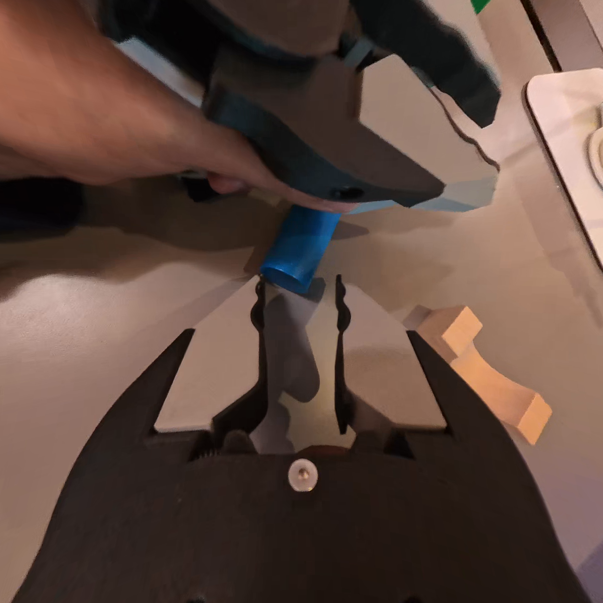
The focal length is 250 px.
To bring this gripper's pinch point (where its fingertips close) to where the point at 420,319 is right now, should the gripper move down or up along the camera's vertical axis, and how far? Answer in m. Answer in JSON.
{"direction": "down", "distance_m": 0.027}

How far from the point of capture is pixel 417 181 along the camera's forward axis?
0.237 feet

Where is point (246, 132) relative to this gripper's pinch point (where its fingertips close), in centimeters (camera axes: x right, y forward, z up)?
(-1.1, -10.0, 2.0)

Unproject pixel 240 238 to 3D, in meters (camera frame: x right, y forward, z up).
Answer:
(-0.038, 0.156, 0.039)

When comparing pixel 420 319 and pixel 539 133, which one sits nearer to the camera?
pixel 420 319

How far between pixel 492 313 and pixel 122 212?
0.265 metres

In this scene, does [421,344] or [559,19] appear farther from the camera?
[559,19]

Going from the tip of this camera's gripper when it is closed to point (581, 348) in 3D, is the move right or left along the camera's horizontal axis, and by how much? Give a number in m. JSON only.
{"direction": "right", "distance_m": 0.246}

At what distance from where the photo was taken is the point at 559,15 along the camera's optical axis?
11.56 inches

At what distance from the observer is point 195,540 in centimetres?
4.2

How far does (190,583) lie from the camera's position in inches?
1.48

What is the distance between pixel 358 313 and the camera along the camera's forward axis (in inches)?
4.00

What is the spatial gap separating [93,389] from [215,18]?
0.497 feet

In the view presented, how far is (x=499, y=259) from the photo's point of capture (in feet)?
0.695

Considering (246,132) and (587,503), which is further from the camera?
(587,503)

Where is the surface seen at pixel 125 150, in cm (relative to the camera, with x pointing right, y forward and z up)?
(-4.7, 6.8, 4.0)

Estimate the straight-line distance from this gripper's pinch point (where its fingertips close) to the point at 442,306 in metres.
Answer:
0.114

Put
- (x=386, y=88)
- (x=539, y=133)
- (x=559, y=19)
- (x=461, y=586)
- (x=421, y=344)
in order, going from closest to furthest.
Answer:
(x=461, y=586), (x=386, y=88), (x=421, y=344), (x=539, y=133), (x=559, y=19)

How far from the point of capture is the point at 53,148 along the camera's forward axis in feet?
0.224

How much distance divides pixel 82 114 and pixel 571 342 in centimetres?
33.8

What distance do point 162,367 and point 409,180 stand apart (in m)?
0.090

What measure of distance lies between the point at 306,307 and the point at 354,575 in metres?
0.128

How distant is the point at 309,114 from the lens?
0.052 m

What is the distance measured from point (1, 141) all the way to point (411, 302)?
203 mm

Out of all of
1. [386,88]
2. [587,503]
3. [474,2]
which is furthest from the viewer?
[587,503]

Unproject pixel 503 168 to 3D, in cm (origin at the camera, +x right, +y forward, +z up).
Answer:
(18.3, 23.0, 12.1)

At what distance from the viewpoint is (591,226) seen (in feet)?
0.805
